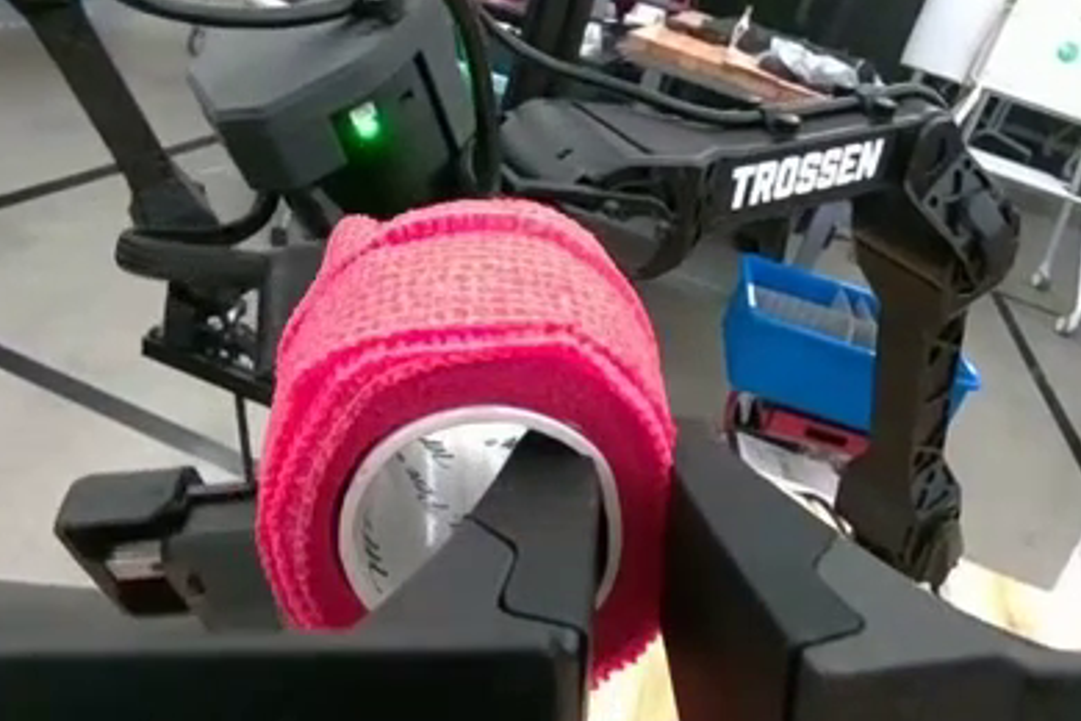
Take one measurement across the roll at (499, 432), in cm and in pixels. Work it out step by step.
Actual size ≈ 4.0 cm
Endpoints: (270, 413), (673, 448)
Size in the image = √((673 - 270)² + (448 - 413)²) = 405 px
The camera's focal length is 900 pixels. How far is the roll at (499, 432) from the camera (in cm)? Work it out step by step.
Distance = focal length × actual size / size in the image = 900 × 4.0 / 405 = 8.9 cm
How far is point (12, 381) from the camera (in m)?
2.019
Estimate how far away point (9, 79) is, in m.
3.576
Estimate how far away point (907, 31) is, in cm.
416.6
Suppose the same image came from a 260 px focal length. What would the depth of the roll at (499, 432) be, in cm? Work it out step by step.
Distance = focal length × actual size / size in the image = 260 × 4.0 / 405 = 2.6 cm
